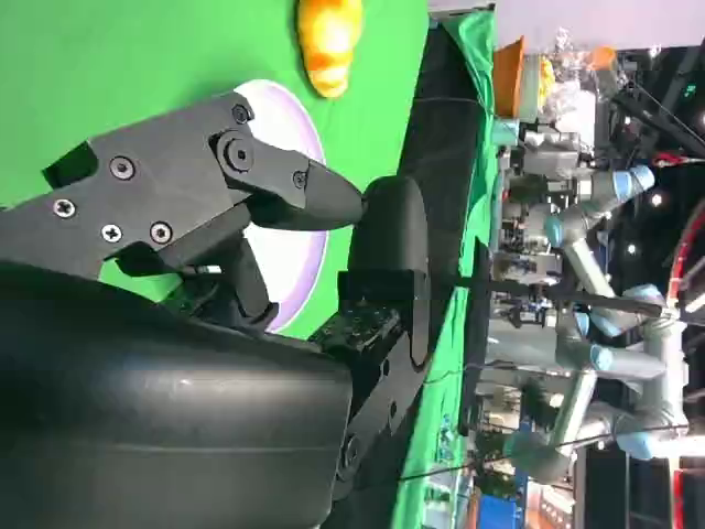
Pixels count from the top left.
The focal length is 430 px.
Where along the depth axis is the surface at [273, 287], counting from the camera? 387 mm
